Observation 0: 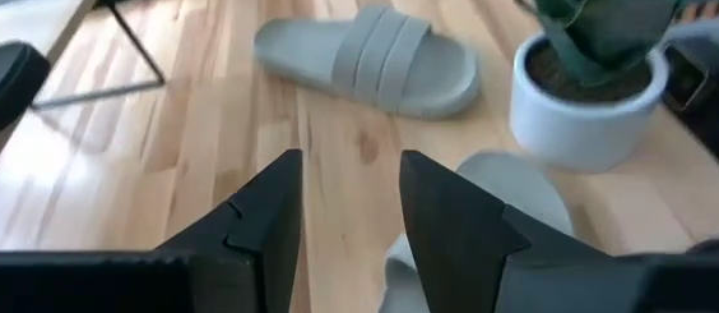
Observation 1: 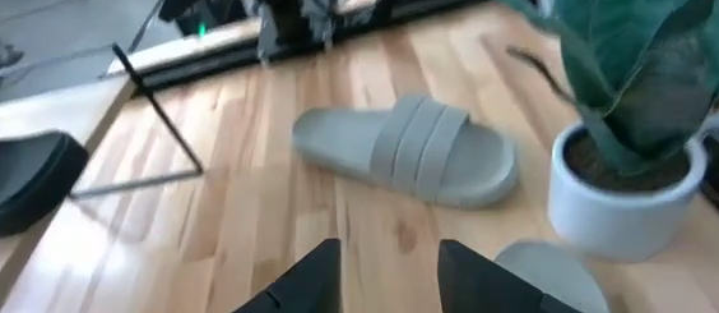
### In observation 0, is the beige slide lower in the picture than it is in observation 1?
No

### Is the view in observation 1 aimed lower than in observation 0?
No

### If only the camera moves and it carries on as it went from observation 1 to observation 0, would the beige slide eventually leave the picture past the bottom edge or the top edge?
The top edge

